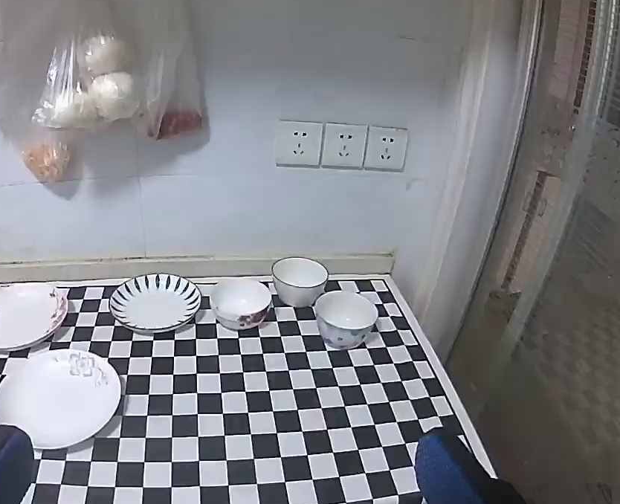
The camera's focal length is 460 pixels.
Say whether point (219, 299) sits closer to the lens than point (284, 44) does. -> No
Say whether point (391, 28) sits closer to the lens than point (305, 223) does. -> Yes
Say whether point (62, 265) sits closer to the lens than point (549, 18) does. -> No
